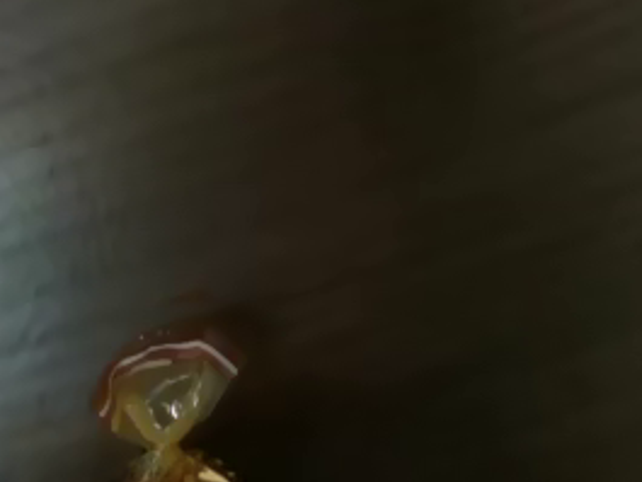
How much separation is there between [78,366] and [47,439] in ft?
0.04

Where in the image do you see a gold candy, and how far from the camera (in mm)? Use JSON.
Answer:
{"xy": [168, 480], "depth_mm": 87}

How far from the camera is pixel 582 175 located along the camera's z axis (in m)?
0.12

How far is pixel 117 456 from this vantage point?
0.341ft

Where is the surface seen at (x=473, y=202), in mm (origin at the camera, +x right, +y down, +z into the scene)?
(20, -5, 113)

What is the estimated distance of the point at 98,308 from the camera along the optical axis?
0.336 ft

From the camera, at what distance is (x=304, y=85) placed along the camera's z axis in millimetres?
107

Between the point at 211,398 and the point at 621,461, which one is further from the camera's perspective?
the point at 621,461

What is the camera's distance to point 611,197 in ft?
0.38

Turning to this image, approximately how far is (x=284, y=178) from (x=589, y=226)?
0.141ft

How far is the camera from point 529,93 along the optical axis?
0.11 meters

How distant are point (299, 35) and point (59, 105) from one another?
0.03 meters

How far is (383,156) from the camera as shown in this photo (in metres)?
0.11

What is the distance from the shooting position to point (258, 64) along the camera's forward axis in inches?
4.17

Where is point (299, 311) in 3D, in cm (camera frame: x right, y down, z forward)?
(-0.3, 1.0, 10.8)

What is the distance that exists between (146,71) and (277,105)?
0.058ft
